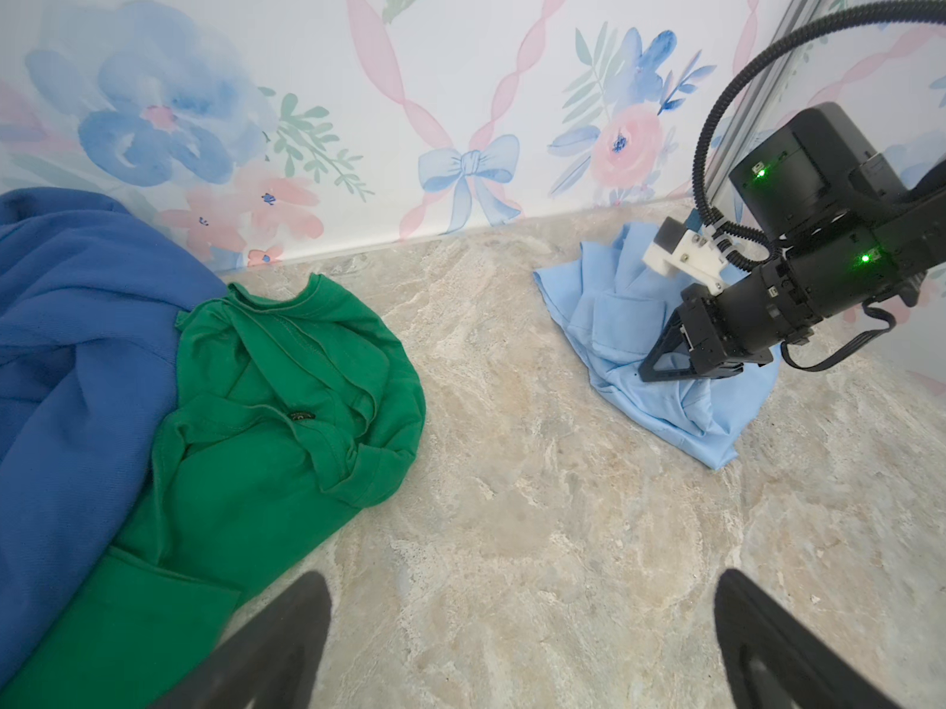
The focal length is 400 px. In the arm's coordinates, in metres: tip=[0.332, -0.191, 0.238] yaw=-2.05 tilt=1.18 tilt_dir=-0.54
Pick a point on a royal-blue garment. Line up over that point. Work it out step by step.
Royal-blue garment: at (56, 343)
Going straight down, the gripper lands at: (467, 680)
Error right in the image ≈ -0.301 m
Error up in the image ≈ 0.168 m
Image right, in the arm's axes = (cos(yaw), sin(yaw)) = (cos(-2.05), sin(-2.05)) = (-0.461, -0.887)
Image up, in the arm's axes = (-sin(yaw), cos(yaw)) = (0.887, -0.461)
Move = error right × image right + error up × image up = -0.301 × (-0.461, -0.887) + 0.168 × (0.887, -0.461) = (0.288, 0.190) m
Goal = tip + move = (0.332, -0.191) + (0.288, 0.190) = (0.620, -0.001) m
Length of the move = √(0.288² + 0.190²) = 0.345 m
Lined up already (within 0.02 m)? 0.345 ≥ 0.02, so no
